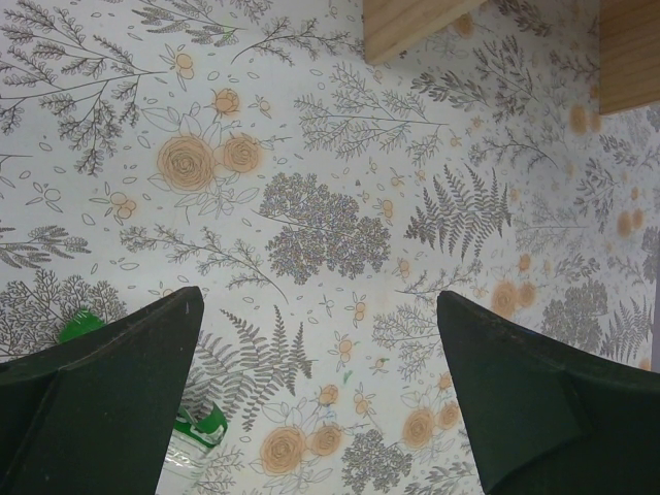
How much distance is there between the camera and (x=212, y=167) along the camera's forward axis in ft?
0.964

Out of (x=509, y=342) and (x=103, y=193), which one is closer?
(x=509, y=342)

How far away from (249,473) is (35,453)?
0.287 m

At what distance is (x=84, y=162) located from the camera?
25.5 centimetres

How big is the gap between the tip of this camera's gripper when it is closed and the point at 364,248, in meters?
0.215

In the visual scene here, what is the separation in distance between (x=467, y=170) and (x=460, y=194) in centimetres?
2.7

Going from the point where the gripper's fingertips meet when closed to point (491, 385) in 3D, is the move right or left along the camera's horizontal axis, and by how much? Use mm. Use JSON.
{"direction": "right", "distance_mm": 45}

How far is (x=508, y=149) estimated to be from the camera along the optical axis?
0.451 metres

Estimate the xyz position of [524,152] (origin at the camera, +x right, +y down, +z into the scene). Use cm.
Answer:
(23.4, -11.5, 46.4)

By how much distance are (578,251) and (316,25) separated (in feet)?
1.420

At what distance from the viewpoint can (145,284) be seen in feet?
0.901

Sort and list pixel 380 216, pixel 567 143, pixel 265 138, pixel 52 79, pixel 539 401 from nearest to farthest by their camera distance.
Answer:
pixel 539 401, pixel 52 79, pixel 265 138, pixel 380 216, pixel 567 143

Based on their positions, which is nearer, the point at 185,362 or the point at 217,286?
the point at 185,362

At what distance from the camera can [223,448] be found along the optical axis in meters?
0.304

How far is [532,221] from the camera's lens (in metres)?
0.475

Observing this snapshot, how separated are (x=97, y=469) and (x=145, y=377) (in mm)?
25

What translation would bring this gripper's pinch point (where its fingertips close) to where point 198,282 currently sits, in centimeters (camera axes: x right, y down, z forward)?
(-8.8, 0.4, 14.2)

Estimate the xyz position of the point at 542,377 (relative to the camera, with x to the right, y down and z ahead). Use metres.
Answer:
(0.044, 0.025, 0.079)

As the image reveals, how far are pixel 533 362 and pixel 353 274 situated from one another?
0.273m

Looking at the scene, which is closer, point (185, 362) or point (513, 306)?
point (185, 362)

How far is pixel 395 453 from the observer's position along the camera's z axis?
1.265 ft

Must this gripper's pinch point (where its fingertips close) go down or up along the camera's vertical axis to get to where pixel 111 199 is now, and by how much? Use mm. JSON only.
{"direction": "up", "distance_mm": 52}

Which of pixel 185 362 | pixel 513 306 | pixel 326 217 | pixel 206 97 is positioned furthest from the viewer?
pixel 513 306

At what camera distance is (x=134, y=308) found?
27.2cm

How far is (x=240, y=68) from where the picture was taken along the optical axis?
0.301 metres

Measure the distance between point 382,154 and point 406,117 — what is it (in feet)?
0.155

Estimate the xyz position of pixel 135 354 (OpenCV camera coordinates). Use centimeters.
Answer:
(-4.5, 2.5, 9.8)
